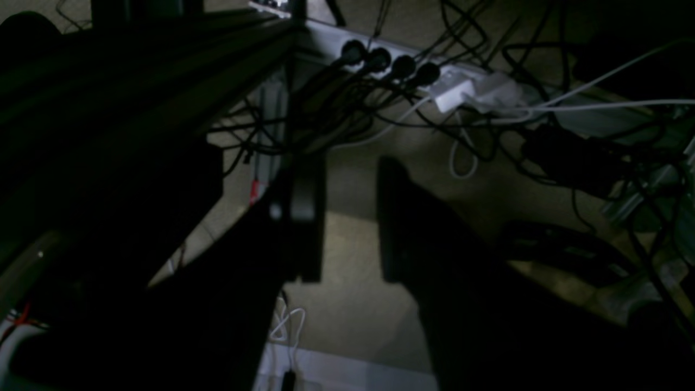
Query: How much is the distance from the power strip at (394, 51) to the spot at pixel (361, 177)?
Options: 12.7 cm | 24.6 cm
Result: 24.6 cm
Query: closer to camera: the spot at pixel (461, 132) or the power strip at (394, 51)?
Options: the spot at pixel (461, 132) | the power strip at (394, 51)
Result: the power strip at (394, 51)
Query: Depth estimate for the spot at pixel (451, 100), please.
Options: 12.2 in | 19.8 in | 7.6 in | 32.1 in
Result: 19.8 in
